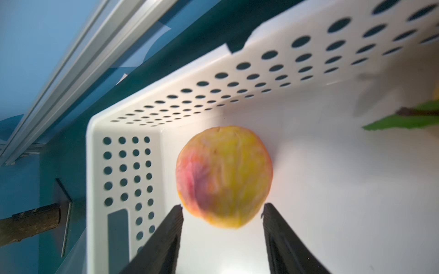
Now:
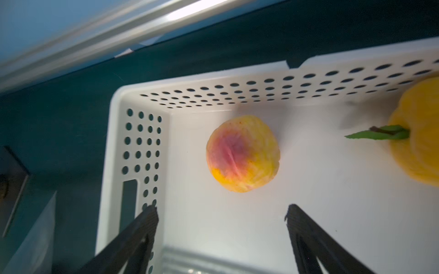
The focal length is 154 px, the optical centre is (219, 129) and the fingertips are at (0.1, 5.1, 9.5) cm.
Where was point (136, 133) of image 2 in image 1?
[118, 160]
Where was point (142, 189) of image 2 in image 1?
[134, 217]
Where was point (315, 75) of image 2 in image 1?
[278, 52]
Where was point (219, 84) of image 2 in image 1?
[170, 94]
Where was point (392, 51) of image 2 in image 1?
out of view
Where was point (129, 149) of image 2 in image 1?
[111, 179]
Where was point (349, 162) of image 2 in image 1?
[377, 162]
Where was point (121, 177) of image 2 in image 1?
[105, 210]
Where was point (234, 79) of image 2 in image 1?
[180, 85]
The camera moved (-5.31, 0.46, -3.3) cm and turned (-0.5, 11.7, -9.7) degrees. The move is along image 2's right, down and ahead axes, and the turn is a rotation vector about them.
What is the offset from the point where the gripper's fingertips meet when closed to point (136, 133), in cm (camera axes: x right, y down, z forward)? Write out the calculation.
In image 1: (118, 160)
Lens distortion: small
Without the rotation = (118, 160) rotated by (0.5, -11.7, 9.7) degrees = (61, 141)
Shift in x = 61 - 136 = -75 px
Pixels from centre = 61 - 219 = -158 px
Depth = (focal length * move right - pixels from centre * move ahead) / shift = (154 * (-5.31) - (-158) * (-3.3)) / (-75) = (-817.74 - 521.4) / (-75) = -1339.14 / (-75) = 17.9 cm
Right of the camera = (x - centre x) * depth / focal length = (136 - 219) * 17.9 / 154 = -9.6 cm
Down from the camera = (y - centre y) * depth / focal length = (133 - 129) * 17.9 / 154 = 0.5 cm
Offset = (right, down, depth) - fingertips = (-9.6, 0.5, 17.9) - (0.1, 5.1, 9.5) = (-9.7, -4.6, 8.4) cm
If I closed now, would that point be between the fingertips? no
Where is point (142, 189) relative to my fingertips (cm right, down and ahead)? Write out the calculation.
In image 1: (134, 217)
Lens distortion: small
Without the rotation = (134, 217) rotated by (0.5, -11.7, 9.7) degrees = (71, 209)
Shift in x = 71 - 142 = -71 px
Pixels from centre = 71 - 219 = -148 px
Depth = (focal length * move right - pixels from centre * move ahead) / shift = (154 * (-5.31) - (-148) * (-3.3)) / (-71) = (-817.74 - 488.4) / (-71) = -1306.14 / (-71) = 18.4 cm
Right of the camera ~ -9.2 cm
Down from the camera ~ 6.8 cm
Offset = (right, down, depth) - fingertips = (-9.2, 6.8, 18.4) - (0.1, 5.1, 9.5) = (-9.3, 1.7, 8.9) cm
If I closed now, would that point be between the fingertips? no
